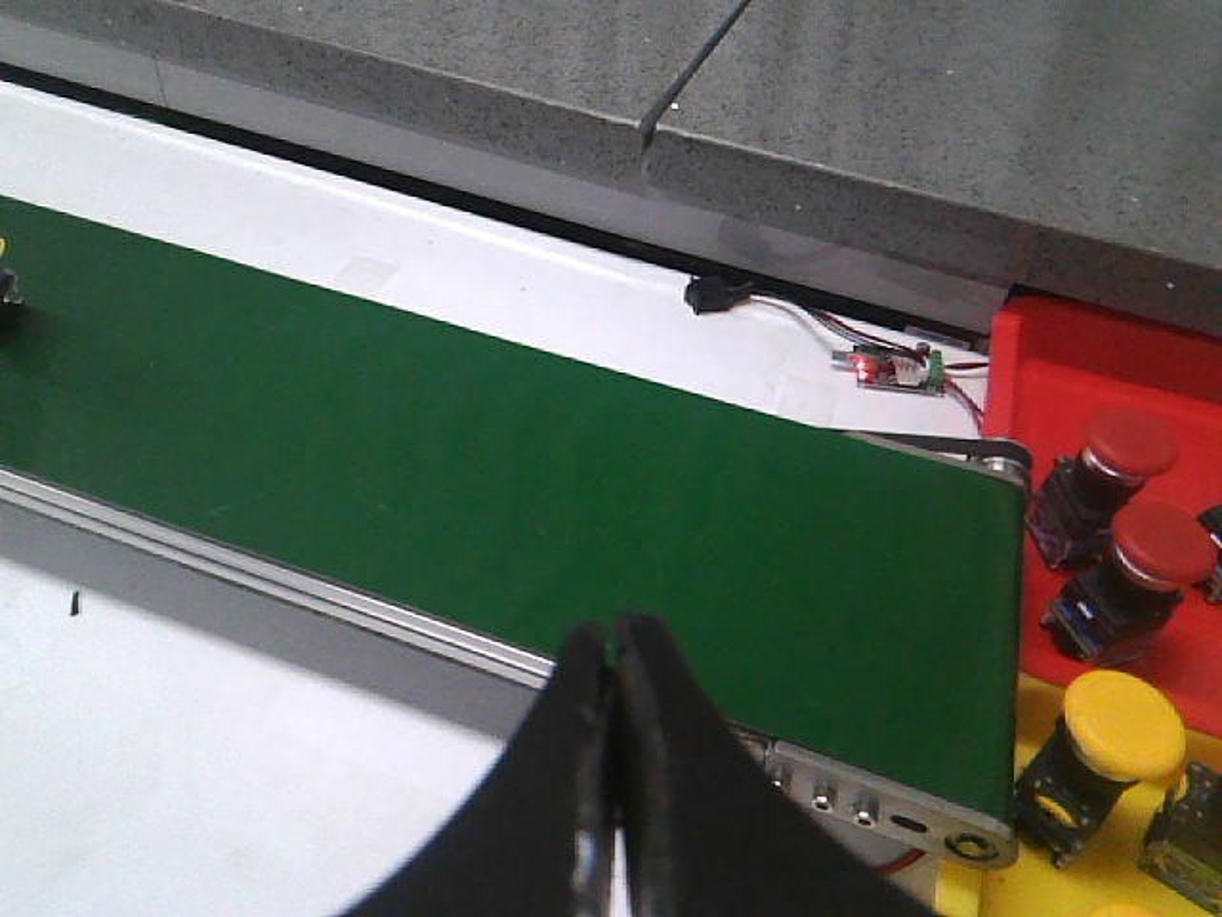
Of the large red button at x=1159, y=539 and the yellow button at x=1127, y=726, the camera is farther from the large red button.
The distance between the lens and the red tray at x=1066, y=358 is 537 millimetres.
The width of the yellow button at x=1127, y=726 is 37 millimetres.
